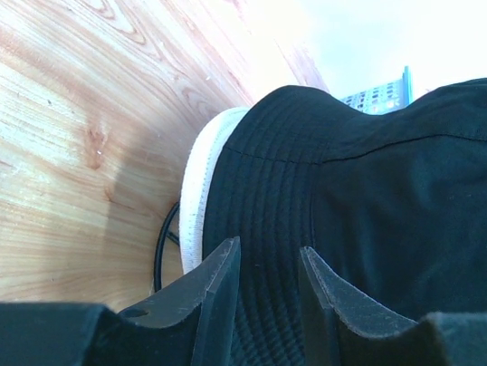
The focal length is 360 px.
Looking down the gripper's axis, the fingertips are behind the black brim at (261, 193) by 4 cm.
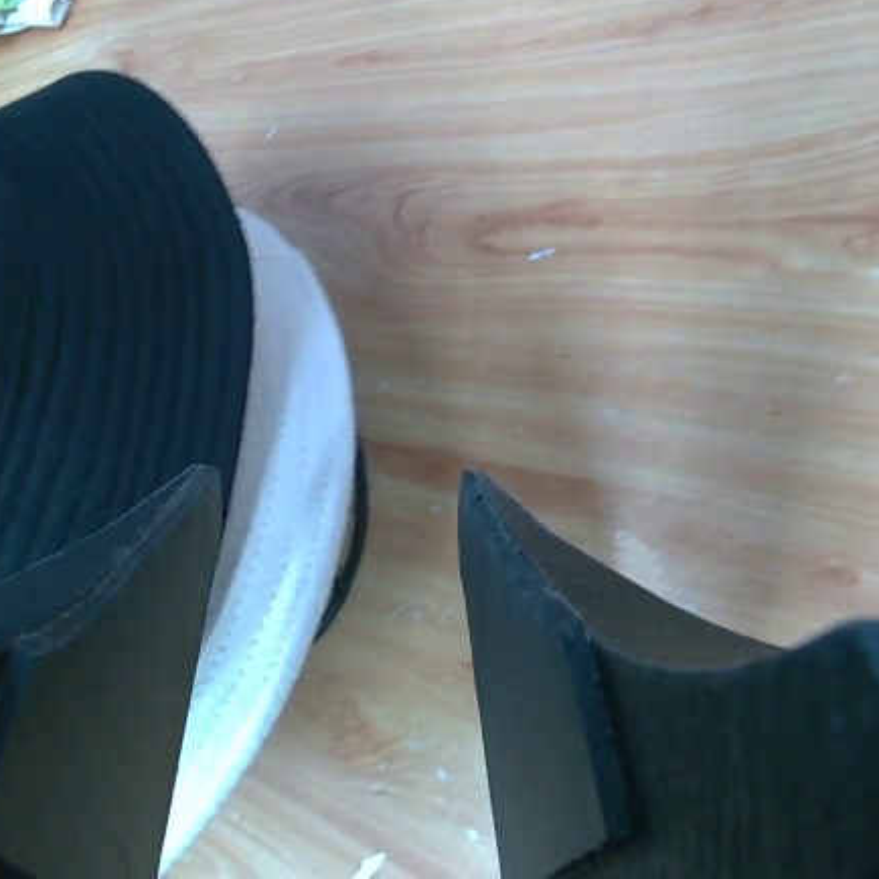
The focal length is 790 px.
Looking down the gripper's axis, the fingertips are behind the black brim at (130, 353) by 5 cm.
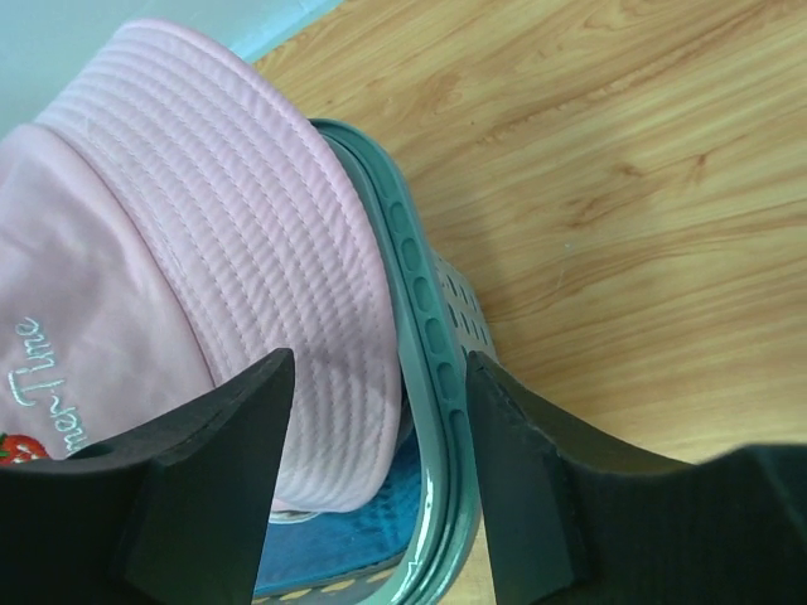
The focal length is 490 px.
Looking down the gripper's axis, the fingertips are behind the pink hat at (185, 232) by 4 cm.
